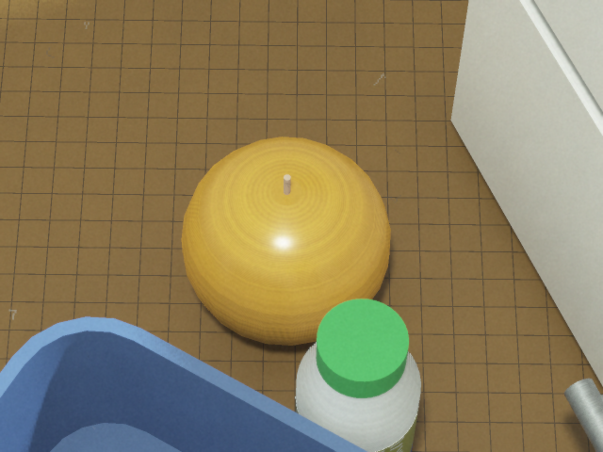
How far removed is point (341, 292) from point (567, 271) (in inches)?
3.49

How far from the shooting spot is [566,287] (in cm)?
73.1

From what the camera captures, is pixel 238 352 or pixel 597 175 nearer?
pixel 597 175

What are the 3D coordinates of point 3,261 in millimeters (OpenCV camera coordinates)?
(-118, 14, 764)

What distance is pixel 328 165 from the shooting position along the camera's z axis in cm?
70.9

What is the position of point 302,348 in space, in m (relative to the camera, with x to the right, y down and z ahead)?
(0.001, 0.048, 0.747)

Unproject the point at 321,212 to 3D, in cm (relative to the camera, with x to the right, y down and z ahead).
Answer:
(0.7, -0.5, 69.6)

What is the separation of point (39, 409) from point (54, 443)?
36 millimetres

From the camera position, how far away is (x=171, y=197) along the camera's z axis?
780 mm

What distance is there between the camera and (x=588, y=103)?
649 mm

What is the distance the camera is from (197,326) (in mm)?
751

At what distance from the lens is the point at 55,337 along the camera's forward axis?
65.8cm

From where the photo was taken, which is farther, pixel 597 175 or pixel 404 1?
pixel 404 1

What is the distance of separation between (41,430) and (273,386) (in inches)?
3.64

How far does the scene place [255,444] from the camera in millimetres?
674

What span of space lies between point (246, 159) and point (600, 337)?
0.147m

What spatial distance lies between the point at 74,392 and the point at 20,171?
0.405ft

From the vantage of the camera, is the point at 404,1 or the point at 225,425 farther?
the point at 404,1

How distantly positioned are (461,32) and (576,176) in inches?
6.24

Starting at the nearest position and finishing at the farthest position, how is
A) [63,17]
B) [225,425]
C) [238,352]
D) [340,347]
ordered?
[340,347] < [225,425] < [238,352] < [63,17]

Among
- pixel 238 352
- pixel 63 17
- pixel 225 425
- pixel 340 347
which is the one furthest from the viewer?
pixel 63 17

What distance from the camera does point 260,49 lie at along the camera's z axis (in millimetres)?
816

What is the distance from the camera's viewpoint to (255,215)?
0.695m
